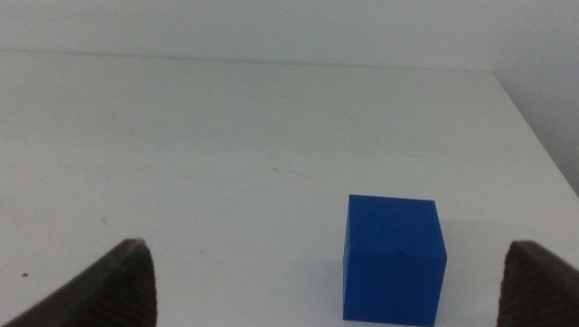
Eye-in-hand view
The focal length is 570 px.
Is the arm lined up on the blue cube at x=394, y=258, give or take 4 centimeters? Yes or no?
No.
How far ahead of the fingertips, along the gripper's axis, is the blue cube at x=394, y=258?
About 146 millimeters, forward only.
